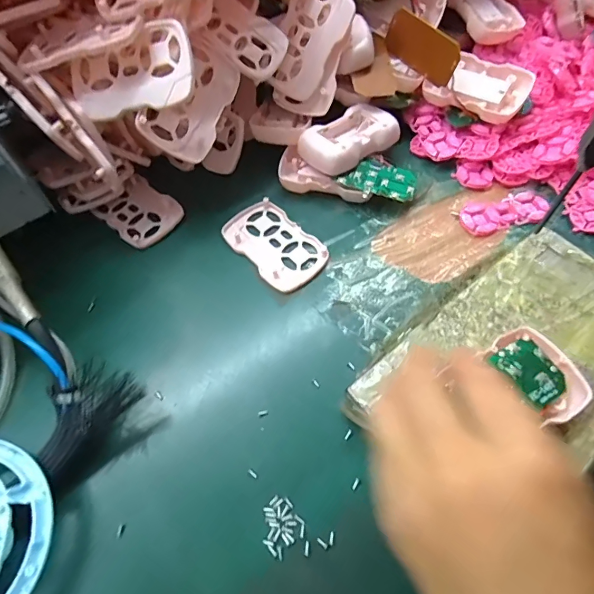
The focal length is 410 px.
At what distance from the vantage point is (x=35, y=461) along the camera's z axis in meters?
0.239

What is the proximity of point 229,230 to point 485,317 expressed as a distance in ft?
0.686

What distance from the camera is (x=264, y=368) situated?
11.22 inches

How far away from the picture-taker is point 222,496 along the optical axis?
9.64 inches

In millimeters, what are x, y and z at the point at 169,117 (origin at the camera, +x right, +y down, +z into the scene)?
(-93, -132, 300)

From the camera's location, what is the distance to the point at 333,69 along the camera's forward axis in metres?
0.351

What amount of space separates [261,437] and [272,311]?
0.300 feet

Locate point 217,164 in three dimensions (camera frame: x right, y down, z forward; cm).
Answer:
(-7.3, -12.2, 37.9)

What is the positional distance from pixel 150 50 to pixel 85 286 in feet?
0.586

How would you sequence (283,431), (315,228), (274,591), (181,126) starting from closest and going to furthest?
(274,591) < (283,431) < (181,126) < (315,228)

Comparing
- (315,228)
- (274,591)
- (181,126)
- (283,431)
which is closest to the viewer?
(274,591)

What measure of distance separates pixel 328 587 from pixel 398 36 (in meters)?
0.423

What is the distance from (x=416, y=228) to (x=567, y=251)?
11.1cm

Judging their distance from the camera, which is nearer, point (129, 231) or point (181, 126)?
point (181, 126)

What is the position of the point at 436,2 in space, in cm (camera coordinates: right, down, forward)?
(12.5, -26.4, 36.8)

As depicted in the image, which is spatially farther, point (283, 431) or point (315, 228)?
point (315, 228)

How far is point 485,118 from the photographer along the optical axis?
0.370 meters

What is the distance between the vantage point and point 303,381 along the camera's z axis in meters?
0.279

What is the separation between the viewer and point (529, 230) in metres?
0.340

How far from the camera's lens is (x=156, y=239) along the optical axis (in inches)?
13.66

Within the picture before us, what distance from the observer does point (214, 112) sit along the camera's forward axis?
314 millimetres

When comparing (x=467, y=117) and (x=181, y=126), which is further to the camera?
(x=467, y=117)

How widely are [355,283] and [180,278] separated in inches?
5.52
